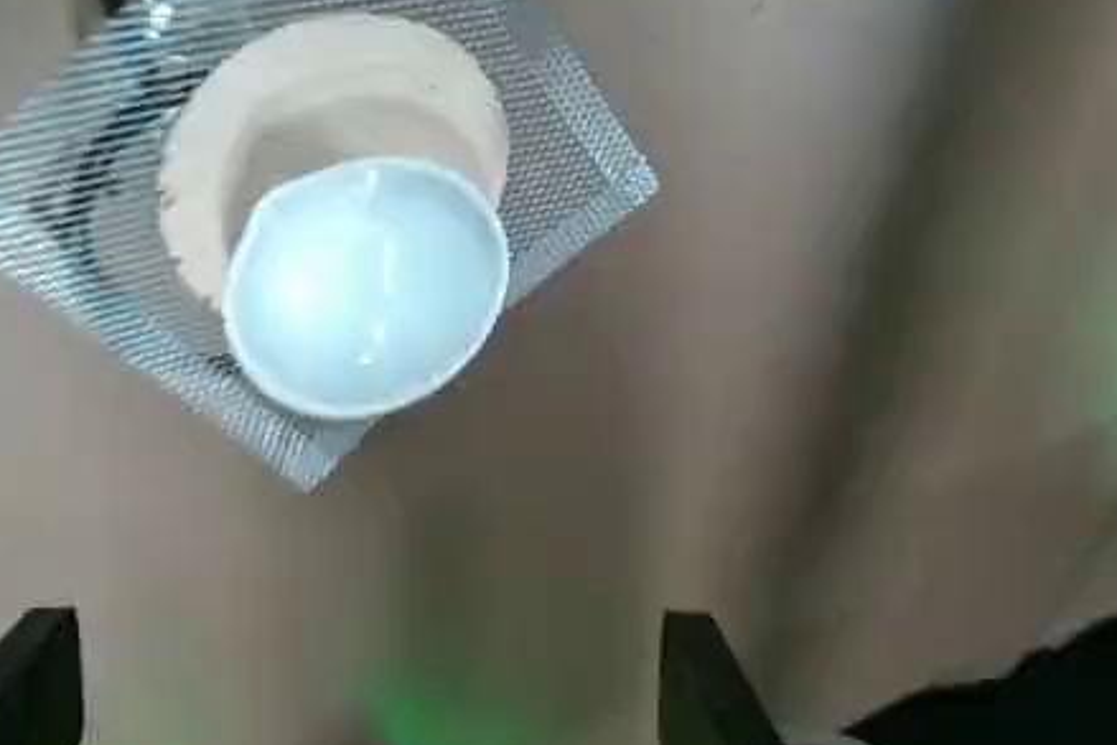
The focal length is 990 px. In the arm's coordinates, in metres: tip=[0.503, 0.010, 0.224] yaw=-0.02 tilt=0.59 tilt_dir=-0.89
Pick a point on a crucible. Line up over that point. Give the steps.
Crucible: at (367, 283)
Spot straight below the gripper: (257, 368)
Gap right in the picture ≈ 0.025 m
Gap up in the picture ≈ 0.016 m
Picture right, in the arm's axes = (cos(yaw), sin(yaw)) = (cos(-0.02), sin(-0.02)) = (1.000, -0.020)
Picture up, in the arm's axes = (-sin(yaw), cos(yaw)) = (0.020, 1.000)
Move = gap right × picture right + gap up × picture up = 0.025 × (1.000, -0.020) + 0.016 × (0.020, 1.000) = (0.025, 0.015) m
New position = tip + move = (0.503, 0.010) + (0.025, 0.015) = (0.528, 0.025) m
Length of the move = √(0.025² + 0.015²) = 0.029 m
Already lined up (within 0.02 m)? 0.029 ≥ 0.02, so no
